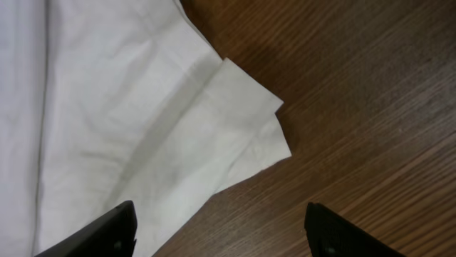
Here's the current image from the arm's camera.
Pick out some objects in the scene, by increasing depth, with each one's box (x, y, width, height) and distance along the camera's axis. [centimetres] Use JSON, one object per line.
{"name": "white cloth", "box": [0, 0, 46, 256], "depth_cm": 17.2}
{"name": "white cloth", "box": [0, 0, 290, 256], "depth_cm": 17.9}

